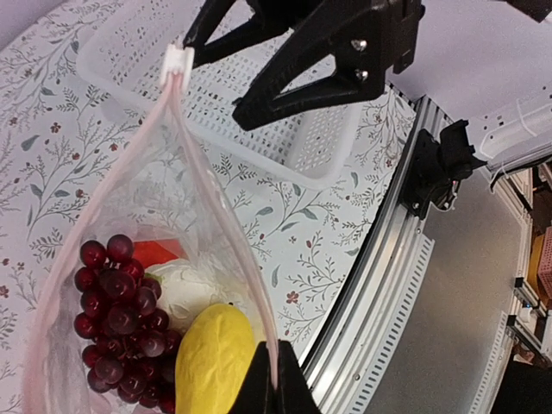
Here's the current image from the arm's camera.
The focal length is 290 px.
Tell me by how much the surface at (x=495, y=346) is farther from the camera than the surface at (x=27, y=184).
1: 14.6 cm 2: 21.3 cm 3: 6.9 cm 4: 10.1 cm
2

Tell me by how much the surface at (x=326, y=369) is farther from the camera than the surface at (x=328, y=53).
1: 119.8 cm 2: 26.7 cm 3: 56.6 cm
2

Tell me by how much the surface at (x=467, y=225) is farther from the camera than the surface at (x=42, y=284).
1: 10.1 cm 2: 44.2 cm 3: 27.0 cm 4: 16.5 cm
3

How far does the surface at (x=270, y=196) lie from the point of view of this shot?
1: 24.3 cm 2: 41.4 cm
2

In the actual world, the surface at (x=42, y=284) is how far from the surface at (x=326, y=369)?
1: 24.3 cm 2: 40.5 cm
2

